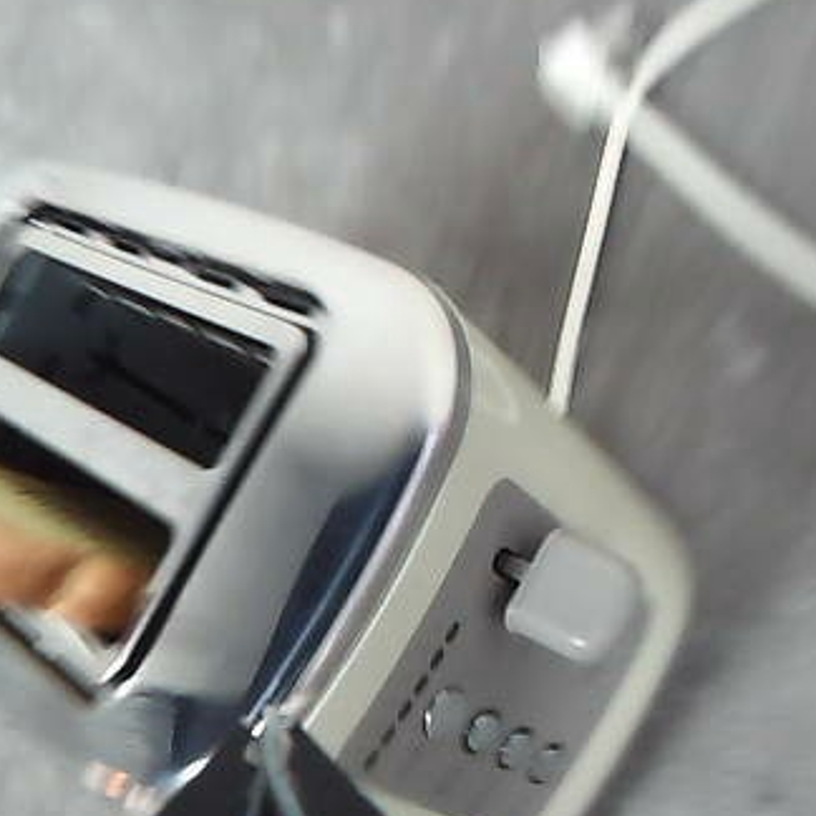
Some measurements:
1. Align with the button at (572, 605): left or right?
Right.
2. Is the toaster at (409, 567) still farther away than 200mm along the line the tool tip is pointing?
No.
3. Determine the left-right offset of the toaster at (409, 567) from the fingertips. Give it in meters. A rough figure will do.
From here, 0.03m right.
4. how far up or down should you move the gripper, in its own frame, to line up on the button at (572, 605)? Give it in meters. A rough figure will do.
It's 0.04m down in the gripper's frame.
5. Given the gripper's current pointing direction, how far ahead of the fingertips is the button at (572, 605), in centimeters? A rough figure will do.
12cm from the fingertips.
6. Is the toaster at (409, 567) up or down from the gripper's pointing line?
The gripper should go down.
